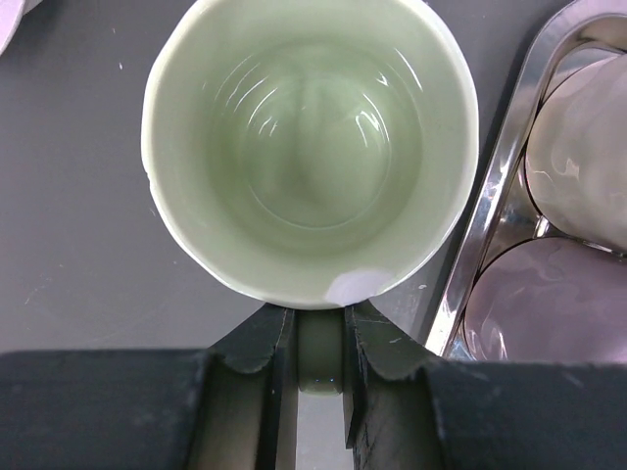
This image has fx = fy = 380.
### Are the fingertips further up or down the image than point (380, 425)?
up

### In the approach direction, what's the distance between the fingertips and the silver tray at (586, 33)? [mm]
97

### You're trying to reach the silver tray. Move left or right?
right

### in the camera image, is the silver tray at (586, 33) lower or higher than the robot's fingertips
higher

